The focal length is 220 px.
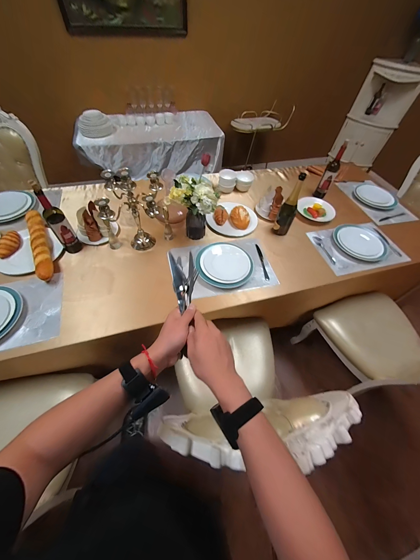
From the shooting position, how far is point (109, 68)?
190.8 centimetres

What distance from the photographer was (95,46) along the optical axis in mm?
1775

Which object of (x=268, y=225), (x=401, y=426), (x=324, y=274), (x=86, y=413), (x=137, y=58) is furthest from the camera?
(x=137, y=58)

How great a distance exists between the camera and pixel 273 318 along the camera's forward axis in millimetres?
1343

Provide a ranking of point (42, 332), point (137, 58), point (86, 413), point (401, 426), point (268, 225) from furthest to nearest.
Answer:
point (137, 58), point (401, 426), point (268, 225), point (42, 332), point (86, 413)

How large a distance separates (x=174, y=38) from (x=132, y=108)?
2.208 ft

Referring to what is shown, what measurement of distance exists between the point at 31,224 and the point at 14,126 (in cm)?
80.5

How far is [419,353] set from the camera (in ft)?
4.069

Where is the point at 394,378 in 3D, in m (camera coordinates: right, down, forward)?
(0.913, 0.488, 1.071)

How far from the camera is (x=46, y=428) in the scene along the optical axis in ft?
0.986

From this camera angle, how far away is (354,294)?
1401 millimetres

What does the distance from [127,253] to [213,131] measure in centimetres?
163.3

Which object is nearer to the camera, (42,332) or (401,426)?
(42,332)

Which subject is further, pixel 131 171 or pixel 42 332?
pixel 131 171

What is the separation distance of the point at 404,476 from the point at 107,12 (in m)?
3.886

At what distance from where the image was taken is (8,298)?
2.718ft

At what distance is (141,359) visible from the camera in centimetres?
39.3

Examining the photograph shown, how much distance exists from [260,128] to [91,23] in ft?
5.224

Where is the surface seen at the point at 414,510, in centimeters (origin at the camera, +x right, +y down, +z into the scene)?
(125.2, 140.6, 132.4)

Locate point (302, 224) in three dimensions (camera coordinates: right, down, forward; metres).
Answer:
(0.535, -0.321, 1.256)

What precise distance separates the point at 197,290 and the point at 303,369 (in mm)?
1208

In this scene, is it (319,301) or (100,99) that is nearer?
(319,301)

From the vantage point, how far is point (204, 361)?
1.203 ft
